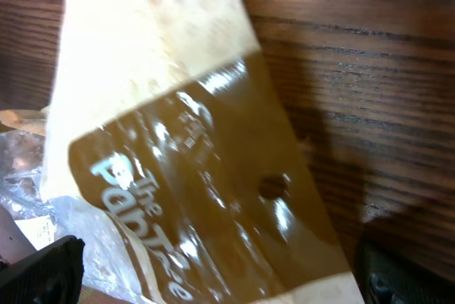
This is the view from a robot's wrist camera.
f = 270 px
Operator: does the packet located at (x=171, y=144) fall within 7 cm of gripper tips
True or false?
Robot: true
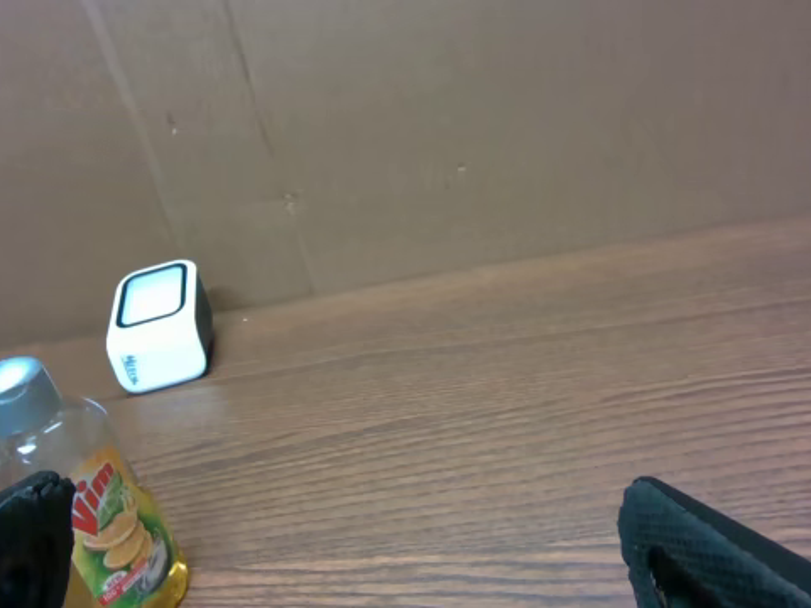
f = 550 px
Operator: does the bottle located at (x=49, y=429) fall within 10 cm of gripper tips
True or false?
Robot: false
